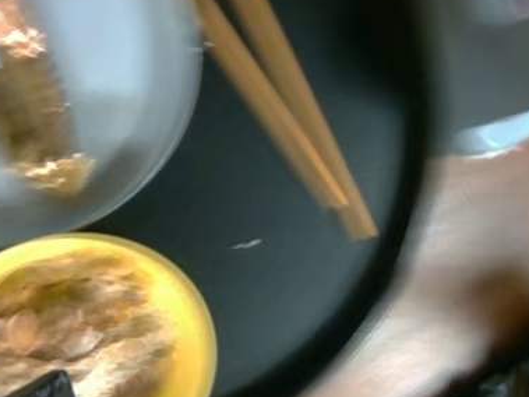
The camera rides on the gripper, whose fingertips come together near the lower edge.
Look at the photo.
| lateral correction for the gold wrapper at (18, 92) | left |
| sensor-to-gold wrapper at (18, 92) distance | 20.5 centimeters |
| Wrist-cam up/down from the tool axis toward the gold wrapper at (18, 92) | up |
